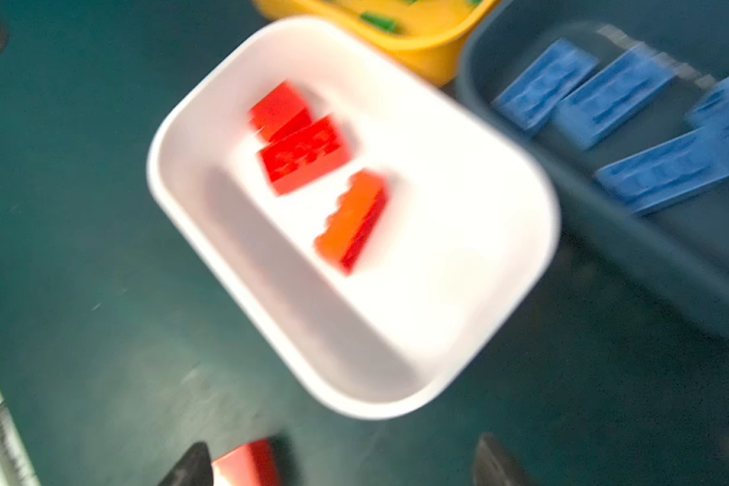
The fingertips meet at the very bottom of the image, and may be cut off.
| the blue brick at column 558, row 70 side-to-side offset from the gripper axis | right: 16 centimetres |
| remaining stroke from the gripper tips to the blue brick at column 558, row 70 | 24 centimetres |
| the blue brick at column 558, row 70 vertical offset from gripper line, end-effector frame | up: 6 centimetres |
